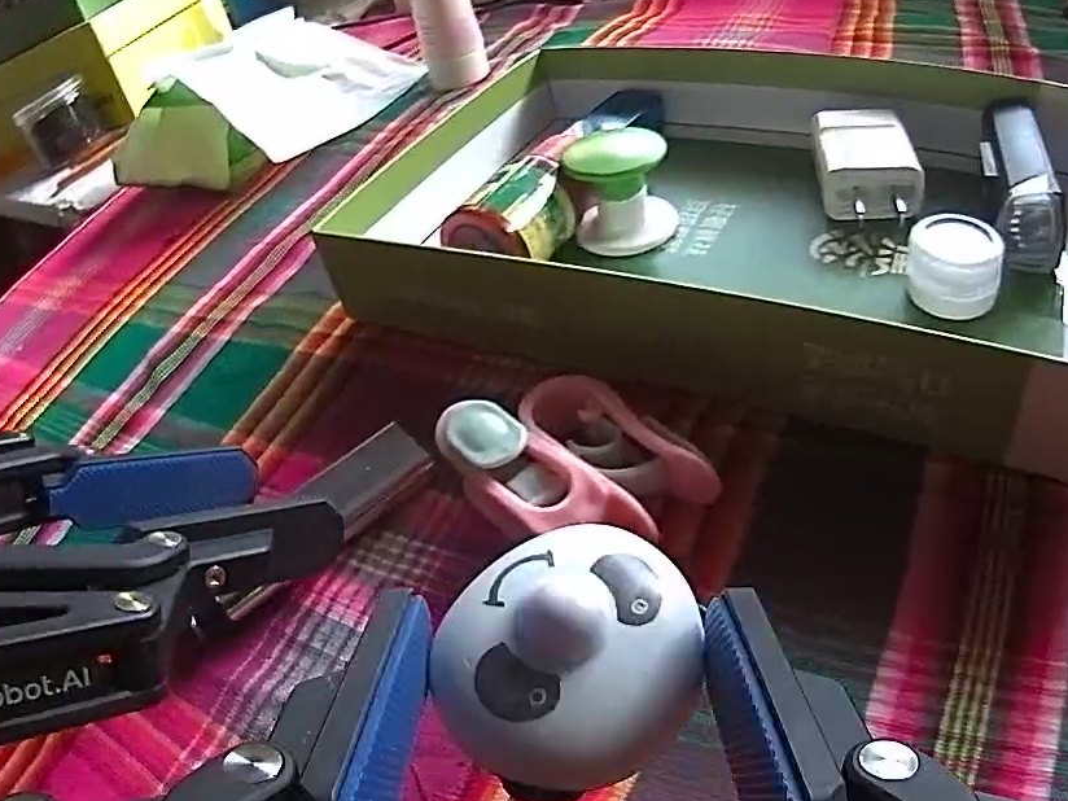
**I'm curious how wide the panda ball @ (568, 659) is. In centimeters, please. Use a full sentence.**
The breadth of the panda ball @ (568, 659) is about 4.4 cm.

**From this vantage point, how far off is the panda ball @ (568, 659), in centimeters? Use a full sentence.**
Relative to the camera, the panda ball @ (568, 659) sits at a depth of 11.1 cm.

